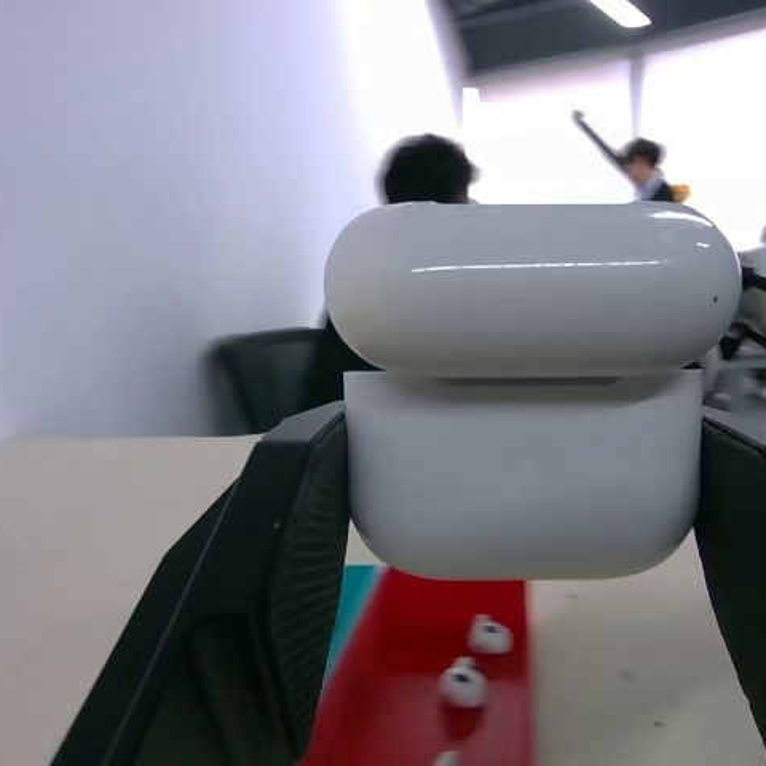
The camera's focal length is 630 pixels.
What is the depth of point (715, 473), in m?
0.088
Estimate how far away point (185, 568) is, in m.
0.063
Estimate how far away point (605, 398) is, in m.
0.086
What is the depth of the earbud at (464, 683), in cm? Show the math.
Physical span ≈ 2.2 cm
Opposite edges: (439, 683), (485, 683)
Span in the image = 485 − 439 = 46 px
Distance = focal length × physical span ÷ span in the image = 630 × 2.2 ÷ 46 = 30.1 cm
